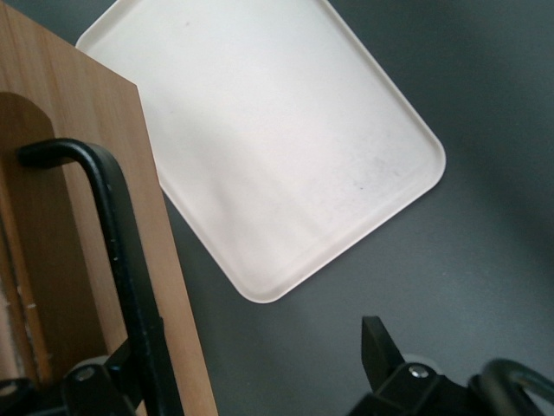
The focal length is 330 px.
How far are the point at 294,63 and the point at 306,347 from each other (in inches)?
12.71

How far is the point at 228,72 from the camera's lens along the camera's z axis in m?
0.378

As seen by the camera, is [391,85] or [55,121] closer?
[55,121]

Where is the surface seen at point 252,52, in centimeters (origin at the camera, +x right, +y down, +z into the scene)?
(-3.2, -17.5, 37.3)

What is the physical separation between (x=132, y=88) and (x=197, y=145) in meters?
0.157

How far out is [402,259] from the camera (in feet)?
1.197

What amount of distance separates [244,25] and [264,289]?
30.0 cm

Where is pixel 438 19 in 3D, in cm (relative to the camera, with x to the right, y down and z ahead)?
(16.4, -19.7, 34.4)

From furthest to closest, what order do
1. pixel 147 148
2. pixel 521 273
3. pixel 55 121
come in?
pixel 521 273 → pixel 147 148 → pixel 55 121

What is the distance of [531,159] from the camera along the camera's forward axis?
34.0 centimetres

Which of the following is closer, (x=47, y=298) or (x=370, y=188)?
(x=47, y=298)

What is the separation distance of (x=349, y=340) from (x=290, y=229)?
0.470ft

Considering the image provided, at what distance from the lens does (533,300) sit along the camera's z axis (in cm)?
34.8

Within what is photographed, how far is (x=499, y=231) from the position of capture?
34.9cm

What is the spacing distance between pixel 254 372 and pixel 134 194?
29.1cm

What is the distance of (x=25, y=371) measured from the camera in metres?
0.106

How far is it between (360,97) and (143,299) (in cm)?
31.6

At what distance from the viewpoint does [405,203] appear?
0.360m

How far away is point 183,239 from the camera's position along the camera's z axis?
0.398 m

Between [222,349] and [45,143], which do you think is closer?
[45,143]

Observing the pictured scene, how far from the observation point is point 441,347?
36.5 cm

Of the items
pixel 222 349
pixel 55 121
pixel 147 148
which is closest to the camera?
pixel 55 121

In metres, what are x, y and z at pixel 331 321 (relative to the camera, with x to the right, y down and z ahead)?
(0.058, 0.129, 0.380)
